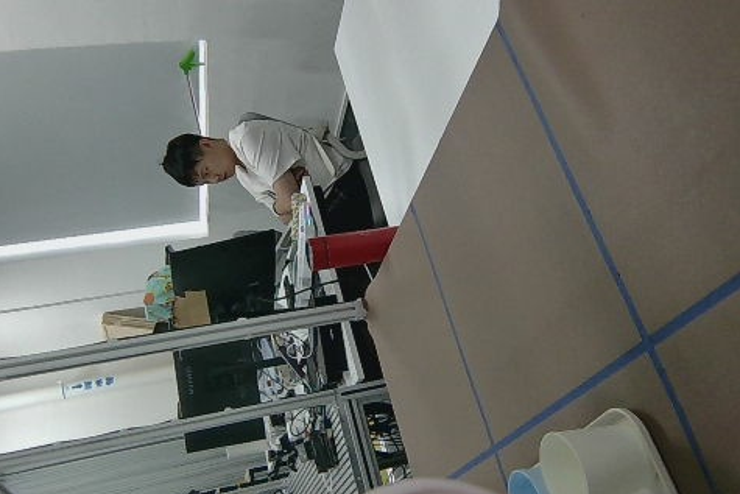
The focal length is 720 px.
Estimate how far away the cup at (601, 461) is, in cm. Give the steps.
True size ≈ 9.7 cm
Edges: (547, 483), (644, 445)
Size in pixels = √((644 − 547)² + (483 − 445)²) = 104 px
Distance from the camera = focal length × true size / size in pixels = 720 × 9.7 / 104 = 67.2 cm
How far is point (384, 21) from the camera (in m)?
1.452
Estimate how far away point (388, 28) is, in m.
1.440
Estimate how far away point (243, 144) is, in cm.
265.3
